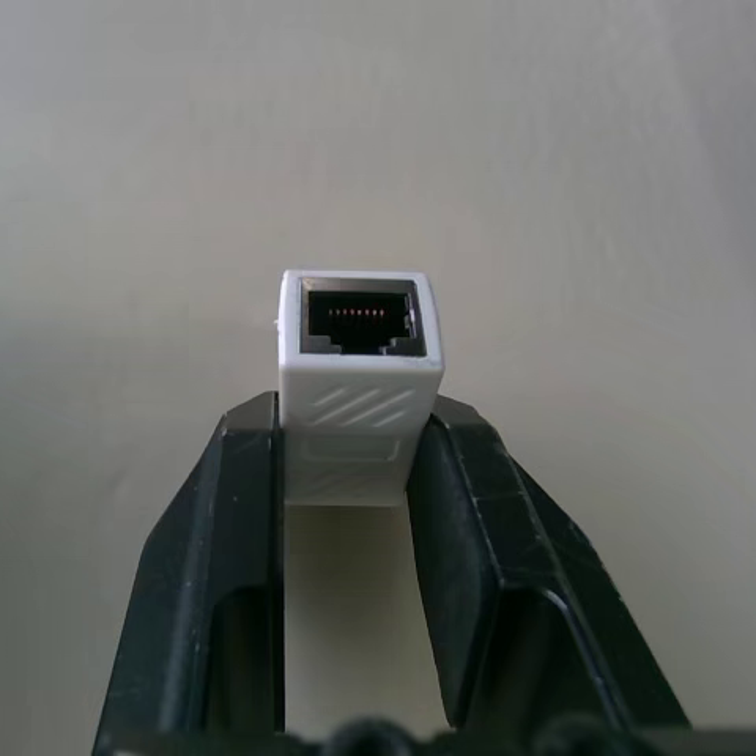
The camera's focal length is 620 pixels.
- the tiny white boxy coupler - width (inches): 0.8
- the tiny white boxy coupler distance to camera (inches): 3.1
